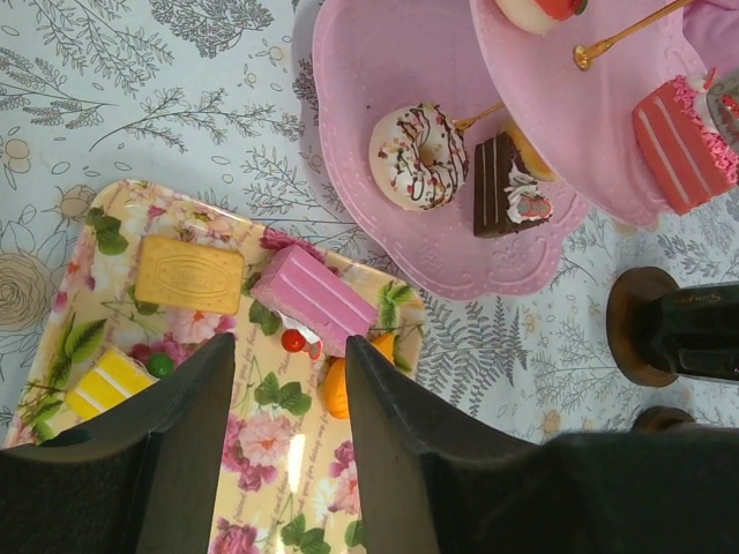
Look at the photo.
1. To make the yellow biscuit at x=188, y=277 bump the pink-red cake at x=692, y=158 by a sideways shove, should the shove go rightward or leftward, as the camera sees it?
rightward
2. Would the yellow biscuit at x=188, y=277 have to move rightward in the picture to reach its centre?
yes
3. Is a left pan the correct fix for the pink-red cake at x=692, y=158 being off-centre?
no
